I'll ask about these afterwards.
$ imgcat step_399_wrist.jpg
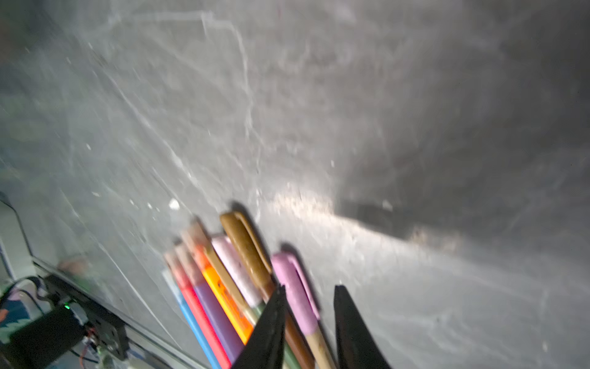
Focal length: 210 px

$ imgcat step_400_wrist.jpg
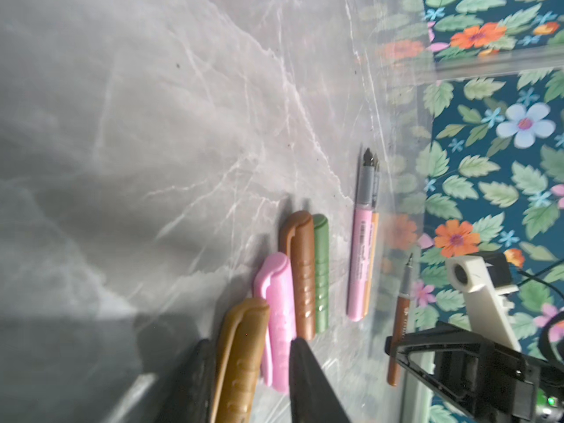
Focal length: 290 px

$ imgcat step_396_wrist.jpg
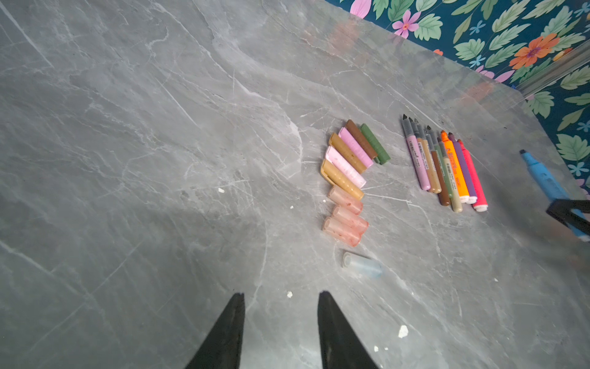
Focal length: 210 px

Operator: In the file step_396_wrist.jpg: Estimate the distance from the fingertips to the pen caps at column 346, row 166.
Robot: 18 cm.
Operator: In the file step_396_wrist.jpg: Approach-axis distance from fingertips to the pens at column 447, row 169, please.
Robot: 22 cm.
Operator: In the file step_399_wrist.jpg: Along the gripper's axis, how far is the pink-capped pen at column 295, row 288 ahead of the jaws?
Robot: 4 cm.
